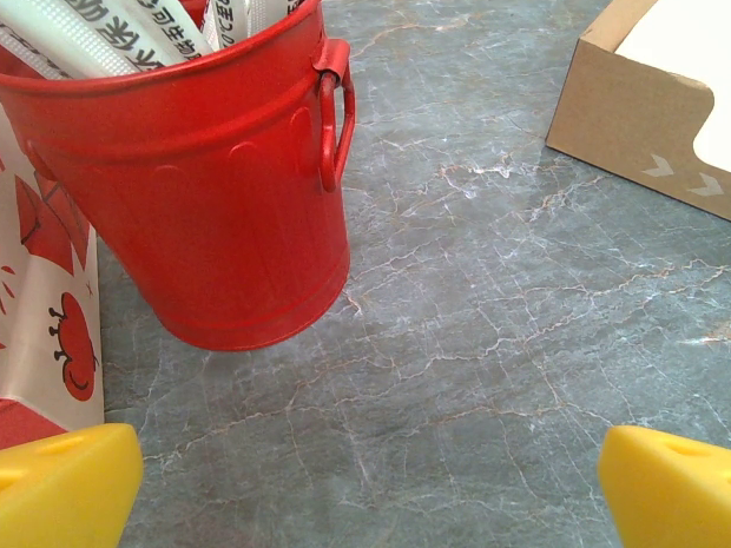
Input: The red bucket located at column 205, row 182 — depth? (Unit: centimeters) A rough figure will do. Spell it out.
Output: twelve centimetres
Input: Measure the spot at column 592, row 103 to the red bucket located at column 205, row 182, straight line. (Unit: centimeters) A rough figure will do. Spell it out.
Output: nineteen centimetres
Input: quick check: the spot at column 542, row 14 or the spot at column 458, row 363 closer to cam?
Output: the spot at column 458, row 363
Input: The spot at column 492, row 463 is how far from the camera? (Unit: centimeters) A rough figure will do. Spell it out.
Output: fifteen centimetres
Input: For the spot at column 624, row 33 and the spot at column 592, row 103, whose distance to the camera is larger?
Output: the spot at column 624, row 33
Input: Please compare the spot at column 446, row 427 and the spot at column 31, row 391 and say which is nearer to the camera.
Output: the spot at column 31, row 391
